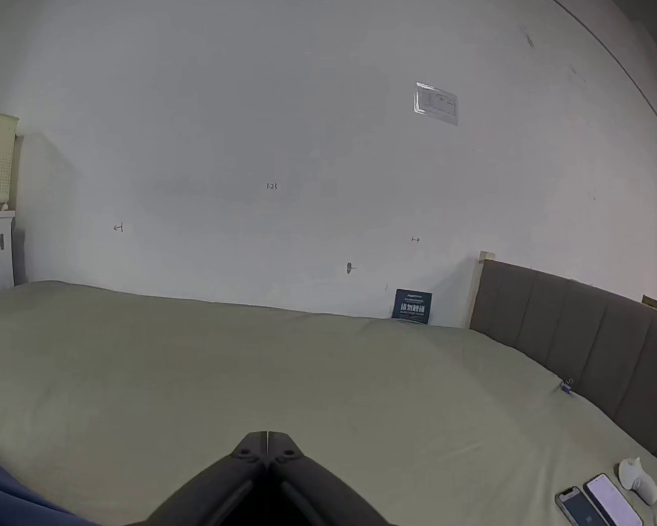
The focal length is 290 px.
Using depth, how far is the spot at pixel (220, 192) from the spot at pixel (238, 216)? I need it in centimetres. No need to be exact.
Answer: 12
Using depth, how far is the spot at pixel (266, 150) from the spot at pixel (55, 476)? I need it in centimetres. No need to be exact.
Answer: 114
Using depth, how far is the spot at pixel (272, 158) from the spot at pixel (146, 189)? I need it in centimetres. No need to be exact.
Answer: 53
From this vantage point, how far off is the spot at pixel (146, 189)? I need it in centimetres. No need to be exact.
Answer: 100
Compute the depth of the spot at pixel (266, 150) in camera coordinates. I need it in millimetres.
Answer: 1068
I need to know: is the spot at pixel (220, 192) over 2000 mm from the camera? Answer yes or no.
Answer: no
